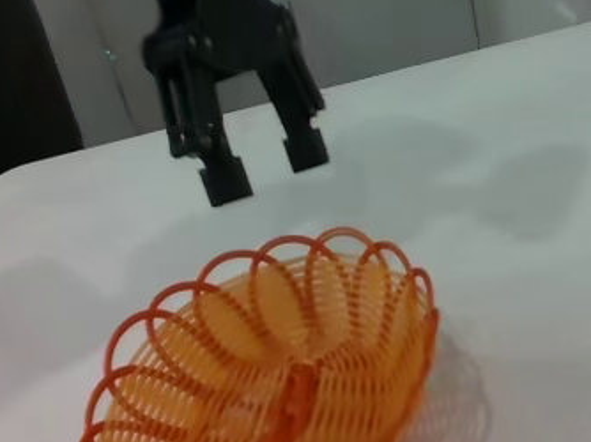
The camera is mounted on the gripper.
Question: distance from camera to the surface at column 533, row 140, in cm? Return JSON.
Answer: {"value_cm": 66.3}

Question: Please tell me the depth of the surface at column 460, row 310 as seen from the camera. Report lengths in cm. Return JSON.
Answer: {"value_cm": 52.6}

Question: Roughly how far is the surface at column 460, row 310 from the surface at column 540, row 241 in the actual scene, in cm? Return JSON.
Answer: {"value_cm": 7.0}

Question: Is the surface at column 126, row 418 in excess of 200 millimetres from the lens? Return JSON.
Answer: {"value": true}

